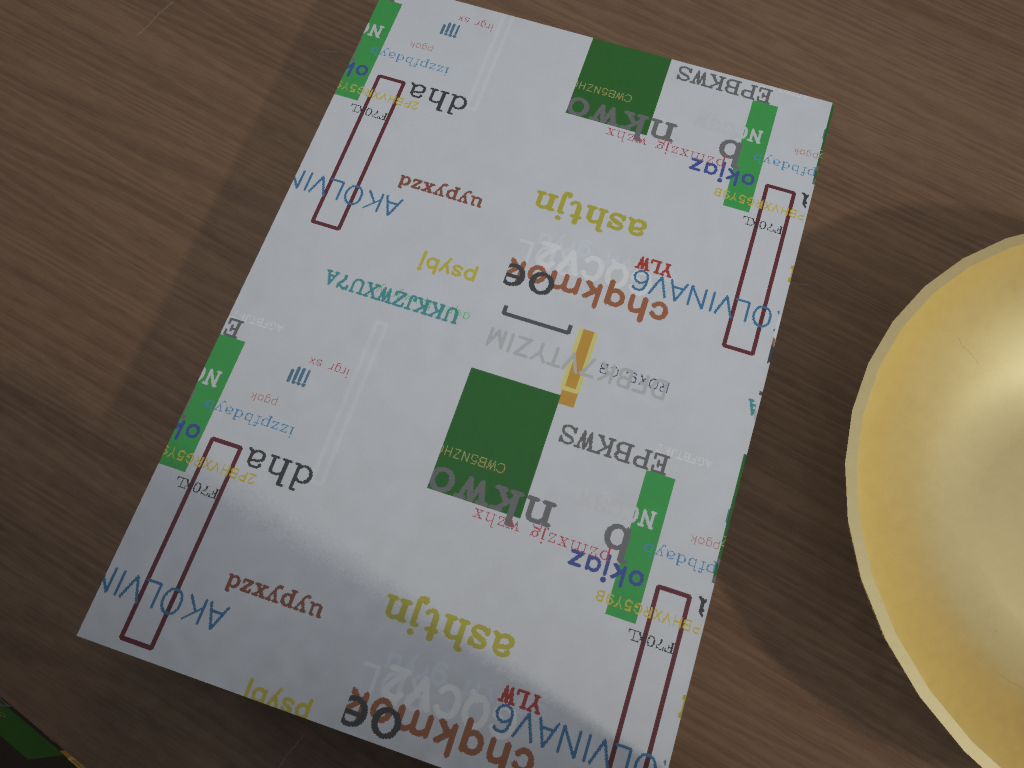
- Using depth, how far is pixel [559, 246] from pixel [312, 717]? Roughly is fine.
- ~146 mm
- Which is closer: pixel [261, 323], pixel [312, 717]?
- Pixel [312, 717]
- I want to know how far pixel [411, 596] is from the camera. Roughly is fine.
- ~232 mm
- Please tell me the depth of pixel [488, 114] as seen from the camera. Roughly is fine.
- ~281 mm
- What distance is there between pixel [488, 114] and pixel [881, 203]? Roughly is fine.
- ~138 mm
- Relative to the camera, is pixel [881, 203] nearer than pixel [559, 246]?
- No
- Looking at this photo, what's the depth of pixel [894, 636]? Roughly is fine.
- ~219 mm
